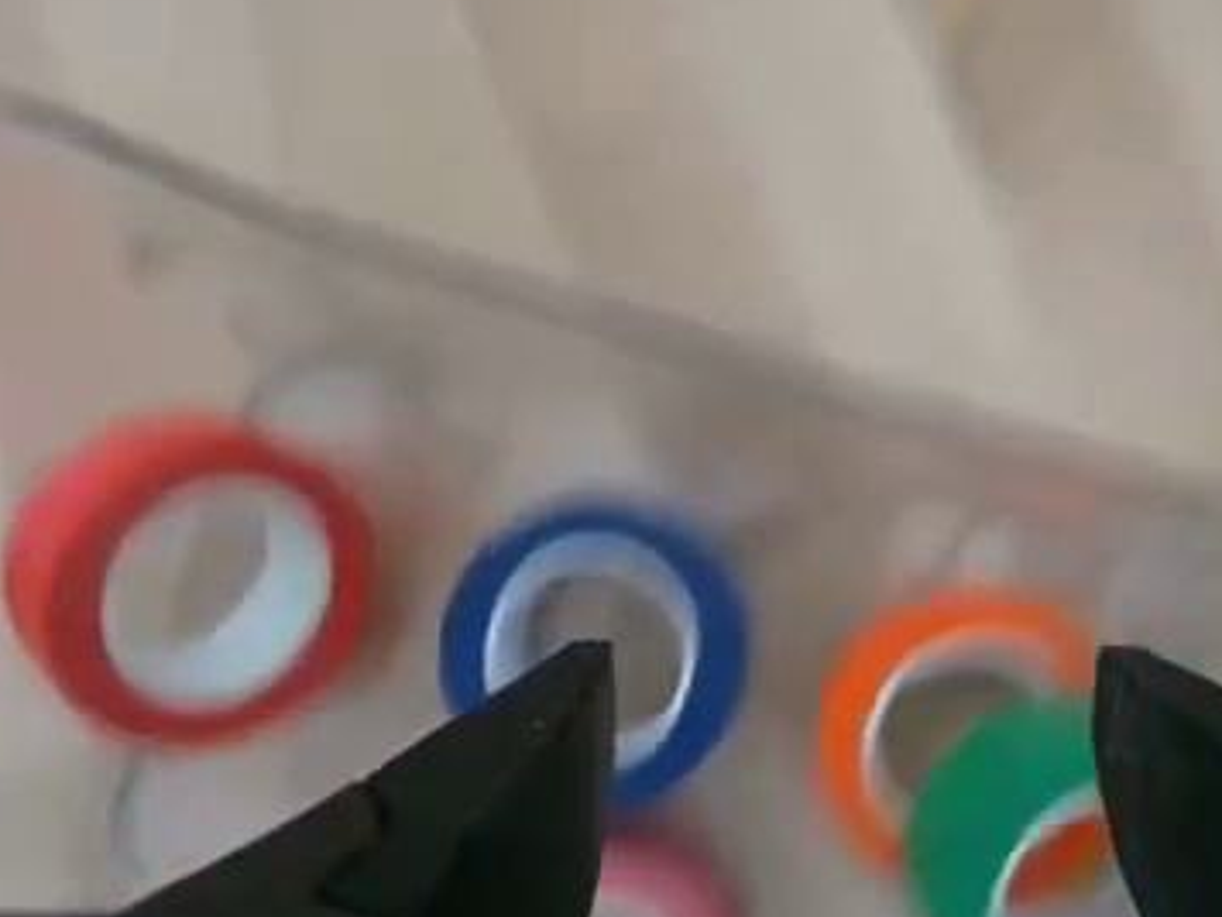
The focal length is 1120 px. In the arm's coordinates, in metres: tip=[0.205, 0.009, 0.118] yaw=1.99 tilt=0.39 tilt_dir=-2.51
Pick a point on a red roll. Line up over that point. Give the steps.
Red roll: pixel (193, 571)
Where the gripper would land: (864, 602)
Gap right in the picture ≈ -0.151 m
Gap up in the picture ≈ 0.006 m
Picture right, in the arm's axes = (cos(yaw), sin(yaw)) = (cos(1.99), sin(1.99)) = (-0.407, 0.913)
Picture up, in the arm's axes = (-sin(yaw), cos(yaw)) = (-0.913, -0.407)
Move = gap right * picture right + gap up * picture up = -0.151 * (-0.407, 0.913) + 0.006 * (-0.913, -0.407) = (0.056, -0.140) m
Goal = tip + move = (0.205, 0.009) + (0.056, -0.140) = (0.261, -0.131) m
Length of the move = sqrt(0.056^2 + (-0.140)^2) = 0.151 m
Lined up before moving (within 0.02 m)? 0.151 >= 0.02, so no
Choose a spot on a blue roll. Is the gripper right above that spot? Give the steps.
Blue roll: pixel (705, 619)
Where the gripper would land: (864, 602)
Gap right in the picture ≈ -0.030 m
Gap up in the picture ≈ -0.002 m
Picture right, in the arm's axes = (cos(yaw), sin(yaw)) = (cos(1.99), sin(1.99)) = (-0.407, 0.913)
Picture up, in the arm's axes = (-sin(yaw), cos(yaw)) = (-0.913, -0.407)
Move = gap right * picture right + gap up * picture up = -0.030 * (-0.407, 0.913) + (-0.002) * (-0.913, -0.407) = (0.014, -0.027) m
Goal = tip + move = (0.205, 0.009) + (0.014, -0.027) = (0.219, -0.018) m
Length of the move = sqrt(0.014^2 + (-0.027)^2) = 0.030 m
Lined up (within 0.02 m)? 0.030 >= 0.02, so no
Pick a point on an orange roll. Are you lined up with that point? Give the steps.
Orange roll: pixel (935, 709)
Where the gripper would land: (864, 602)
Gap right in the picture ≈ 0.014 m
Gap up in the picture ≈ -0.020 m
Picture right, in the arm's axes = (cos(yaw), sin(yaw)) = (cos(1.99), sin(1.99)) = (-0.407, 0.913)
Picture up, in the arm's axes = (-sin(yaw), cos(yaw)) = (-0.913, -0.407)
Move = gap right * picture right + gap up * picture up = 0.014 * (-0.407, 0.913) + (-0.020) * (-0.913, -0.407) = (0.013, 0.021) m
Goal = tip + move = (0.205, 0.009) + (0.013, 0.021) = (0.218, 0.030) m
Length of the move = sqrt(0.013^2 + 0.021^2) = 0.025 m
Lined up (within 0.02 m)? 0.025 >= 0.02, so no
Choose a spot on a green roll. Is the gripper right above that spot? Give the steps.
Green roll: pixel (1041, 863)
Where the gripper would land: (864, 602)
Gap right in the picture ≈ 0.031 m
Gap up in the picture ≈ -0.042 m
Picture right, in the arm's axes = (cos(yaw), sin(yaw)) = (cos(1.99), sin(1.99)) = (-0.407, 0.913)
Picture up, in the arm's axes = (-sin(yaw), cos(yaw)) = (-0.913, -0.407)
Move = gap right * picture right + gap up * picture up = 0.031 * (-0.407, 0.913) + (-0.042) * (-0.913, -0.407) = (0.026, 0.045) m
Goal = tip + move = (0.205, 0.009) + (0.026, 0.045) = (0.231, 0.054) m
Length of the move = sqrt(0.026^2 + 0.045^2) = 0.052 m
Lined up (within 0.02 m)? 0.052 >= 0.02, so no
